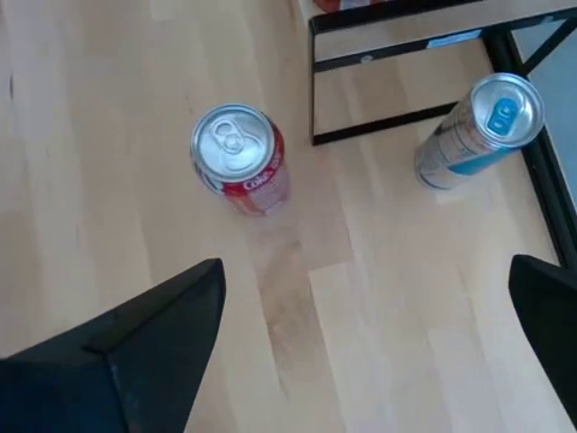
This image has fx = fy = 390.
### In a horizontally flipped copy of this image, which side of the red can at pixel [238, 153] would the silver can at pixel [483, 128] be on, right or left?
left

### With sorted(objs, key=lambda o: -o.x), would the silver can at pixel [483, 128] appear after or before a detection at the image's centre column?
before

